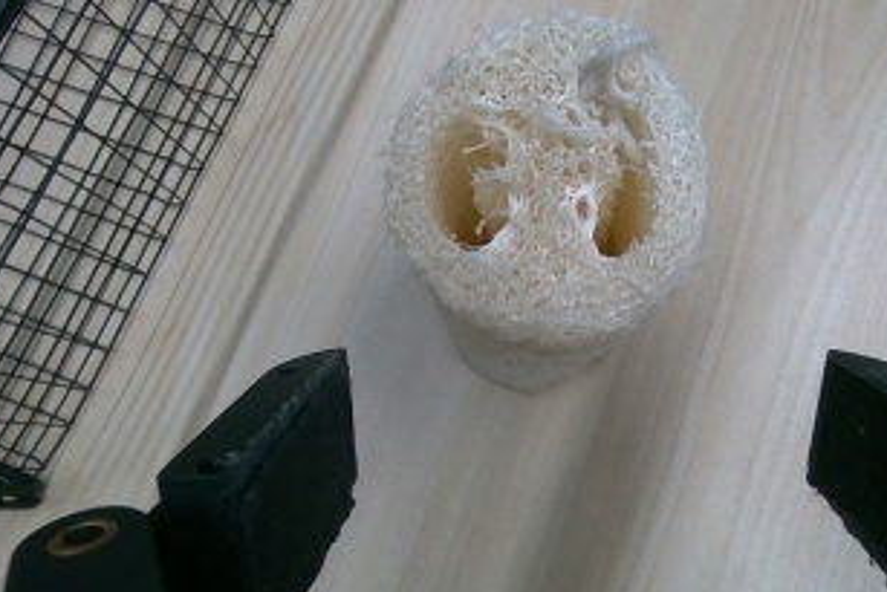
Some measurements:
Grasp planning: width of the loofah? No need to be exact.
About 6 cm, judging by the image.
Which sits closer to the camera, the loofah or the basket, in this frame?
the loofah
